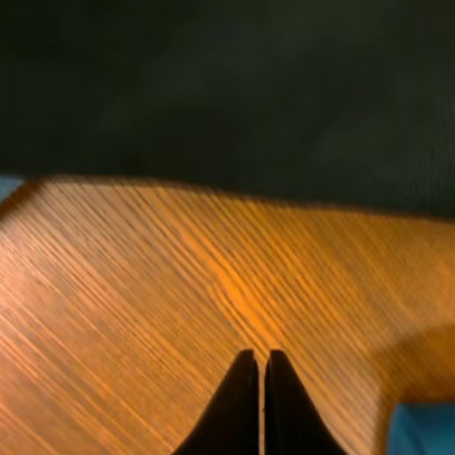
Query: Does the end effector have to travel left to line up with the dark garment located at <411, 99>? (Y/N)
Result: N
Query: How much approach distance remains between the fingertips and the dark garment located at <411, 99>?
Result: Approx. 0.030 meters.
